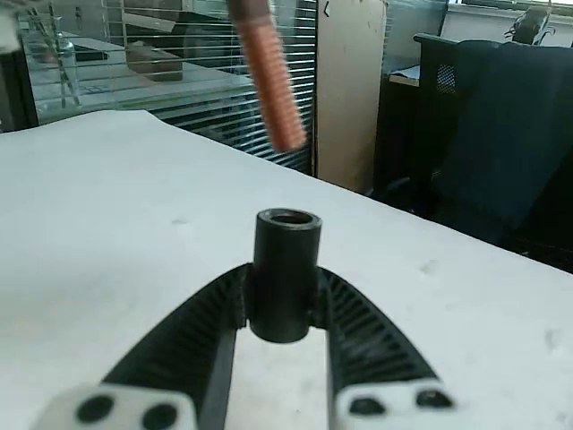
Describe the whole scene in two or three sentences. A gripper with black ribbed fingers holds a dark, hollow cylinder upright above a white tabletop. A copper-coloured threaded rod points down from the top of the view. Behind the table are window blinds, a tan panel and a dark chair.
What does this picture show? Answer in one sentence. A gripper holds a black tube over a white table while a copper-coloured threaded rod hangs above it in an office-like room.
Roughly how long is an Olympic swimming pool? 50 metres
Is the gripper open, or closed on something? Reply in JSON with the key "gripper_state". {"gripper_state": "closed"}
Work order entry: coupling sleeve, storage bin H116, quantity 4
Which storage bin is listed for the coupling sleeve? The coupling sleeve is listed in storage bin H116.
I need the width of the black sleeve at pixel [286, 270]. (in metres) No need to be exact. About 0.02 m.
